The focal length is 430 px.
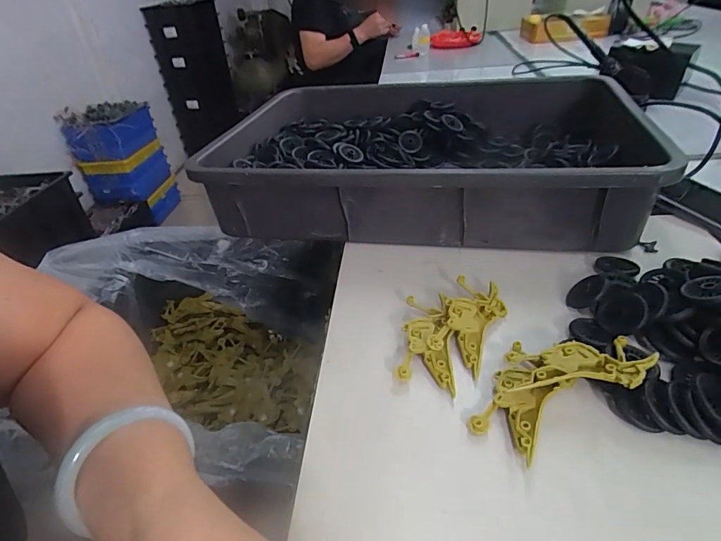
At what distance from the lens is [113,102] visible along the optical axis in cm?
207.9

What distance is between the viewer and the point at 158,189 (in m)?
2.266

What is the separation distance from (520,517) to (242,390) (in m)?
0.522

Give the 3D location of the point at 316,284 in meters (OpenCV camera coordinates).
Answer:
(-0.078, 0.026, 0.769)

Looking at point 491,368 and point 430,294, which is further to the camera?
point 430,294

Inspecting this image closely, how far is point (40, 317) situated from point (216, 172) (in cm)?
24.9

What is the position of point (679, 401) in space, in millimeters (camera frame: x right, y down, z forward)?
(210, 86, 284)

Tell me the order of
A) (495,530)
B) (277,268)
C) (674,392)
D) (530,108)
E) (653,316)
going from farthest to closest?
(277,268)
(530,108)
(653,316)
(674,392)
(495,530)

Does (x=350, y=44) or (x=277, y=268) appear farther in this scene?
(x=350, y=44)

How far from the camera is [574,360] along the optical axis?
0.315m

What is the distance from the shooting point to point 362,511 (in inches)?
10.34

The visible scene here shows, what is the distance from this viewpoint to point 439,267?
0.469 metres

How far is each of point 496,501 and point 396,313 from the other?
182 mm

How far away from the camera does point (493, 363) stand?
1.118 feet

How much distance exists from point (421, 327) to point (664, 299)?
0.617 ft

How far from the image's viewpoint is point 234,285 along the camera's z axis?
768 millimetres

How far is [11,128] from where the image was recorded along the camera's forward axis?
1.762 meters

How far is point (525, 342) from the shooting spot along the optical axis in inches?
14.20

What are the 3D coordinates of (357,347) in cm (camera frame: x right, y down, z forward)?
(-0.3, 6.7, 37.6)

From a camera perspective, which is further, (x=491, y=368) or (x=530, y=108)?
(x=530, y=108)

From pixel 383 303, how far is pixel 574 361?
0.570 feet

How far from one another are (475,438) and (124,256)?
63.4 cm

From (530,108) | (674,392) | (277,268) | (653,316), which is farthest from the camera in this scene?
(277,268)
